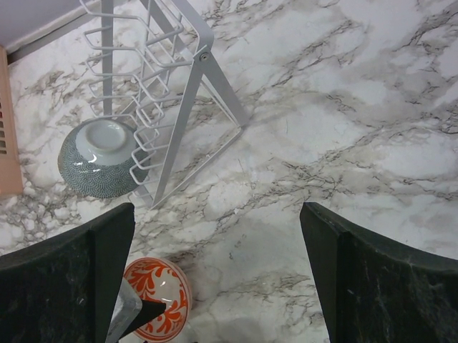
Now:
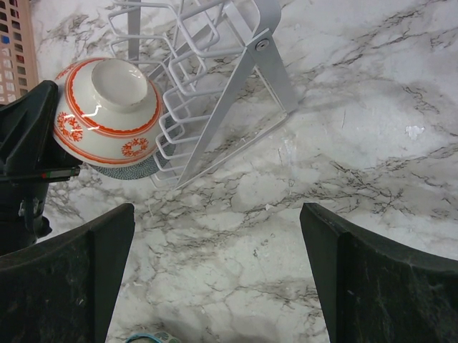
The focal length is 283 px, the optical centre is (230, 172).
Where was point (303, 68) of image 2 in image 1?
[249, 91]
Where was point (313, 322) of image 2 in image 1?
[291, 311]
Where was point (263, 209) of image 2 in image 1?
[233, 213]
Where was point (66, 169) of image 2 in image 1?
moved
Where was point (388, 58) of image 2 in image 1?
[311, 76]
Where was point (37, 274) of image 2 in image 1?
on the gripper
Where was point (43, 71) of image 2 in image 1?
[20, 123]
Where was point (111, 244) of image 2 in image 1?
on the gripper
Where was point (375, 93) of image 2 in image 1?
[307, 103]
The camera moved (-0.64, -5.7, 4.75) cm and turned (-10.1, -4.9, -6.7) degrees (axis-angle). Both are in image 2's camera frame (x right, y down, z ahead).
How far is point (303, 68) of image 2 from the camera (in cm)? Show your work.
Same point in image 1: (249, 91)
Lens distortion: small
With the camera's turn undone = (249, 91) rotated by (10.1, 4.9, 6.7) degrees = (289, 37)
Parallax in y = 37 - 68 = -31 px
Pixels from centre = 37 - 172 = -135 px
Depth = (focal length × move down - pixels from centre × move ahead) / parallax = (283 × (-5.7) - (-135) × 4.75) / (-31) = (-1613.1 - (-641.25)) / (-31) = -971.85 / (-31) = 31.4 cm
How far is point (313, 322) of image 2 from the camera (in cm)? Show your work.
Same point in image 1: (291, 311)
Lens distortion: small
With the camera's turn undone = (291, 311) rotated by (10.1, 4.9, 6.7) degrees = (299, 263)
Parallax in y = 263 - 322 = -59 px
Pixels from centre = 263 - 172 = 91 px
Depth = (focal length × move down - pixels from centre × move ahead) / parallax = (283 × (-5.7) - 91 × 4.75) / (-59) = (-1613.1 - 432.25) / (-59) = -2045.35 / (-59) = 34.7 cm
